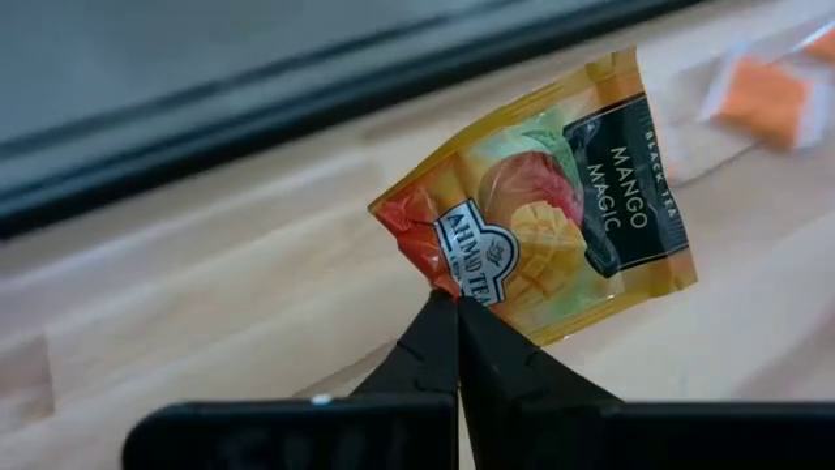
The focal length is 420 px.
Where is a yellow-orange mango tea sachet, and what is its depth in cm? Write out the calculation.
Position in the image: (548, 223)
Endpoints: (417, 267), (661, 164)
Size in the image = √((661 - 417)² + (267 - 164)²) = 265 px
Actual size ≈ 7.4 cm
Depth = focal length · actual size / size in the image = 420 · 7.4 / 265 = 11.7 cm
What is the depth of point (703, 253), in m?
0.28
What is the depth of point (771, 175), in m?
0.31
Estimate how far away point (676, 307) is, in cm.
25.6
